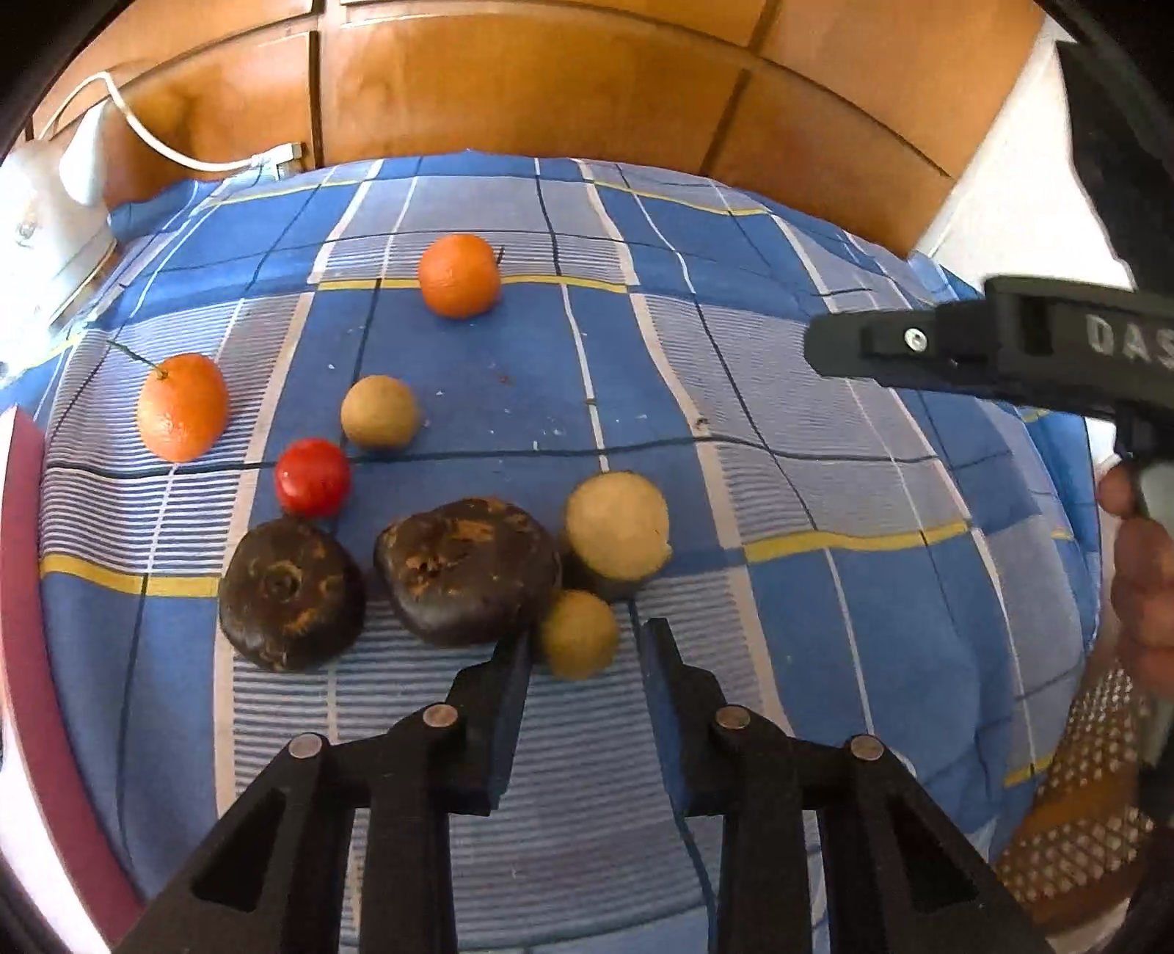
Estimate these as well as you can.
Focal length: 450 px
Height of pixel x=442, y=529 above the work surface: 2.3 cm
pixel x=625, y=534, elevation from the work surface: 2.2 cm
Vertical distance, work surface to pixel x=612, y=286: 0.0 cm
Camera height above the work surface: 13.1 cm
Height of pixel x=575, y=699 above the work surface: 0.0 cm
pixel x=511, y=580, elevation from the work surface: 2.6 cm
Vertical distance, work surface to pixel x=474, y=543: 2.4 cm
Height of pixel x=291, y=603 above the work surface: 2.5 cm
